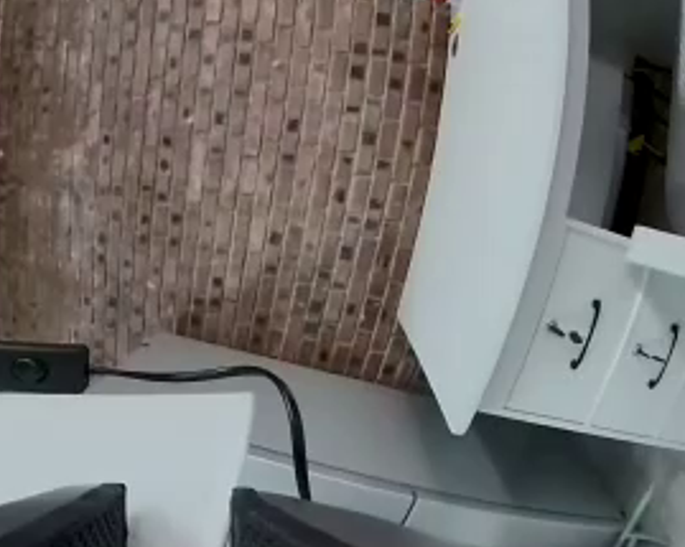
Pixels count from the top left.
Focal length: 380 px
Q1. Depth to point [98, 347], please.
A1. around 130.7 cm

Q2. How far away does point [108, 148] sit from the point where this was shot?
A2. around 114.6 cm

Q3. Determine whether point [245, 232] or point [459, 113] is closer to the camera.
A3. point [459, 113]

Q4. Depth reading at point [189, 143]?
A4. around 116.9 cm

